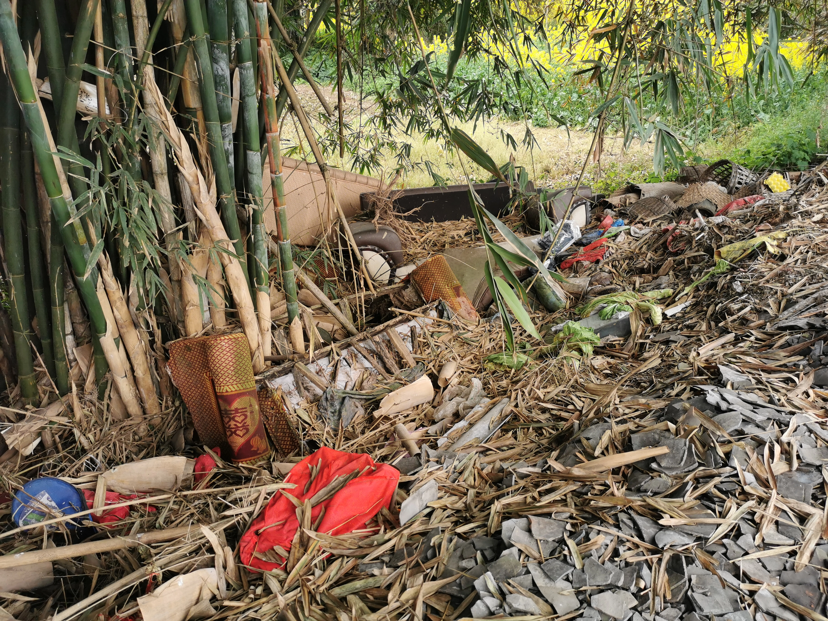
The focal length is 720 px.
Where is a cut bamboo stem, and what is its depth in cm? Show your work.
Location: (213, 226)
Endpoints: (146, 77), (262, 368)
Apparent size = √((262 − 146)² + (368 − 77)²) = 313 px
Actual size ≈ 80.8 cm
Distance from the camera = focal length × actual size ÷ apparent size = 720 × 80.8 ÷ 313 = 185.9 cm
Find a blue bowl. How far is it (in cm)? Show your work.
Location: (46, 503)
Endpoints: (11, 506), (84, 498)
Apparent size = √((84 − 11)² + (506 − 498)²) = 73 px
Actual size ≈ 16.9 cm
Distance from the camera = focal length × actual size ÷ apparent size = 720 × 16.9 ÷ 73 = 166.7 cm
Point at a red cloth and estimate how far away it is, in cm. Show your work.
Location: (335, 506)
Endpoints: (239, 549), (392, 466)
Apparent size = √((392 − 239)² + (549 − 466)²) = 174 px
Actual size ≈ 40.0 cm
Distance from the camera = focal length × actual size ÷ apparent size = 720 × 40.0 ÷ 174 = 165.5 cm
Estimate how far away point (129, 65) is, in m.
1.720
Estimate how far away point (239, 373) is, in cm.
190.3
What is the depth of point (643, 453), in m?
1.613
